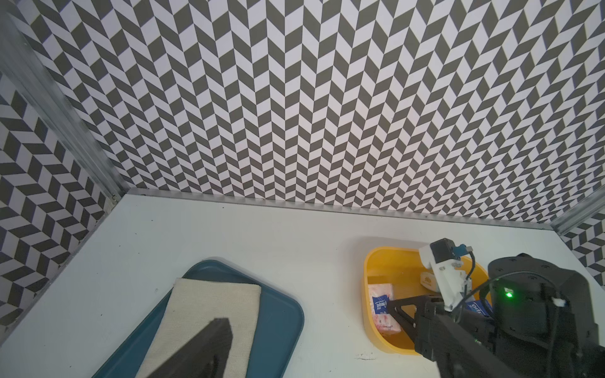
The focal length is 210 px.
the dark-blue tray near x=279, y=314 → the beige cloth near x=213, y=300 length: 0.111 meters
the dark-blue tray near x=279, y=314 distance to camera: 0.363 meters
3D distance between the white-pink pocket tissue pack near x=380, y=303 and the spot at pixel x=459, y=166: 0.335 meters
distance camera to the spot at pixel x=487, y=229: 0.578 meters
